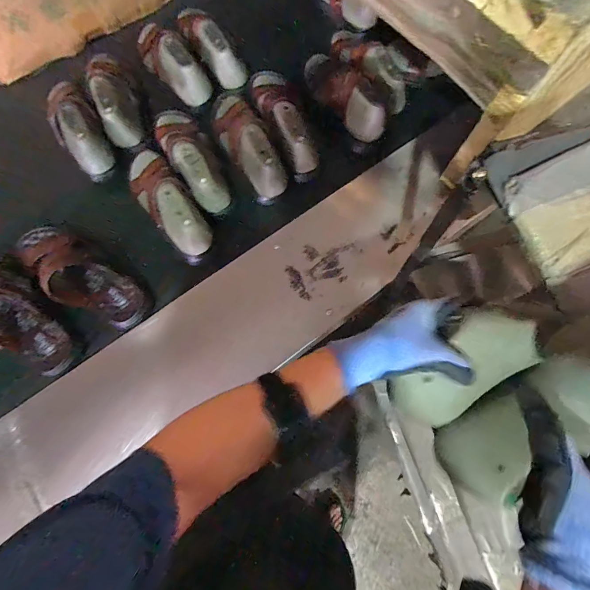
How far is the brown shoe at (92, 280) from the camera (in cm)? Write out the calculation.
Opposite edges: (20, 237), (139, 323)
Real size parallel to the image plane ≈ 27.1 cm
Size in pixels = sqrt((139 - 20)^2 + (323 - 237)^2) = 147 px
Focal length ≈ 330 px
Distance = focal length * real size / size in pixels = 330 * 27.1 / 147 = 60.8 cm
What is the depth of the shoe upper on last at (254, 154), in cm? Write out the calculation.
Opposite edges: (218, 97), (282, 194)
Real size parallel to the image plane ≈ 24.3 cm
Size in pixels = sqrt((282 - 218)^2 + (194 - 97)^2) = 116 px
Distance = focal length * real size / size in pixels = 330 * 24.3 / 116 = 69.1 cm
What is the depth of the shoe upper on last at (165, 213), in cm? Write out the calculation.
Opposite edges: (134, 157), (206, 254)
Real size parallel to the image plane ≈ 23.6 cm
Size in pixels = sqrt((206 - 134)^2 + (254 - 157)^2) = 121 px
Distance = focal length * real size / size in pixels = 330 * 23.6 / 121 = 64.4 cm
